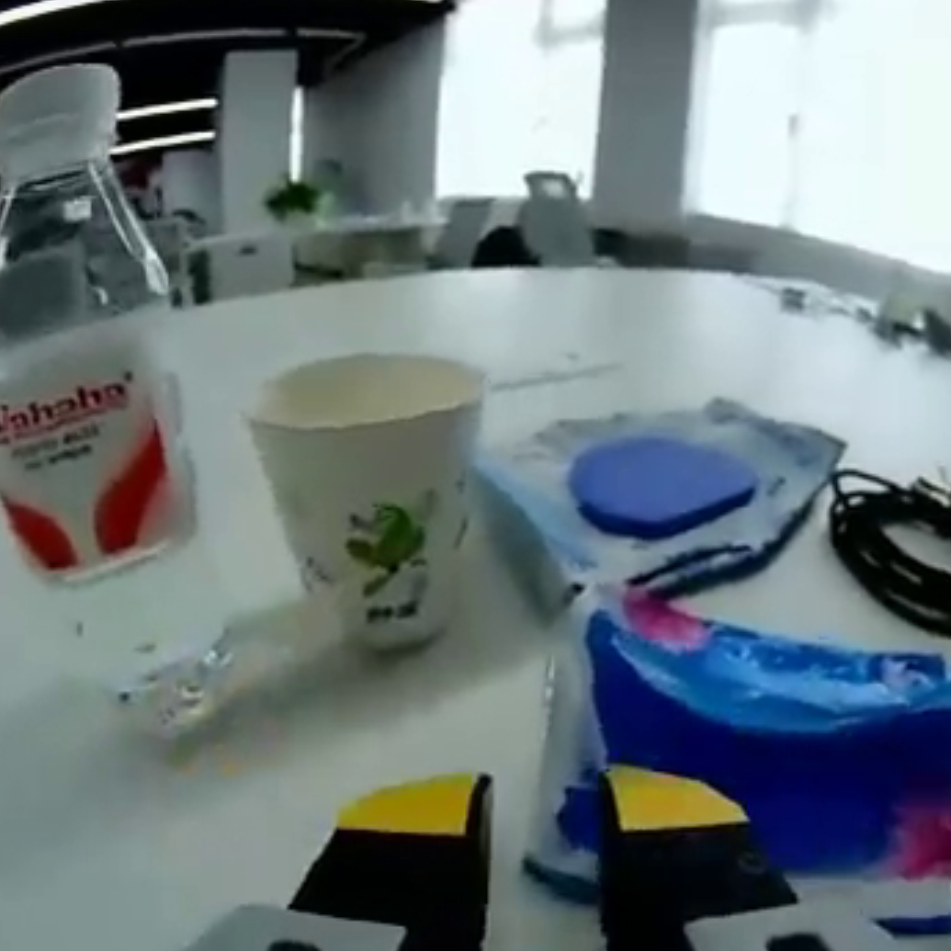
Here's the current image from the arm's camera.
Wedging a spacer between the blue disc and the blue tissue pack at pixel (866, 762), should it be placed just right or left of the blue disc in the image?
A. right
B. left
A
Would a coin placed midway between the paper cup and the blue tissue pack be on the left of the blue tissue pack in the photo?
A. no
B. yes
B
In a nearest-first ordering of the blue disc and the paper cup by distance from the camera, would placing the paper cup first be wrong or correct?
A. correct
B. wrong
A
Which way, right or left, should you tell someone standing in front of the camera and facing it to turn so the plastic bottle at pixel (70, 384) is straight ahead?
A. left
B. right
B
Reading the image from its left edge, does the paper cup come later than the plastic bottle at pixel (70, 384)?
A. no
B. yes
B
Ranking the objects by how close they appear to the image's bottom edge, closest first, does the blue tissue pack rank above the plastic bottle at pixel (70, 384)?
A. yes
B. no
A
